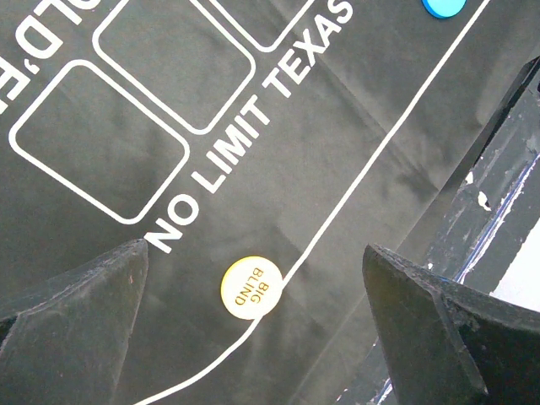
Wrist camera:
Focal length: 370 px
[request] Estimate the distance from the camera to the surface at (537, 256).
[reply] I'd say 43 cm.
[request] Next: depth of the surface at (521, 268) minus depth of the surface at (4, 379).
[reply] 35 cm behind.
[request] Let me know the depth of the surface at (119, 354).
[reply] The camera is 12 cm from the surface at (119, 354).
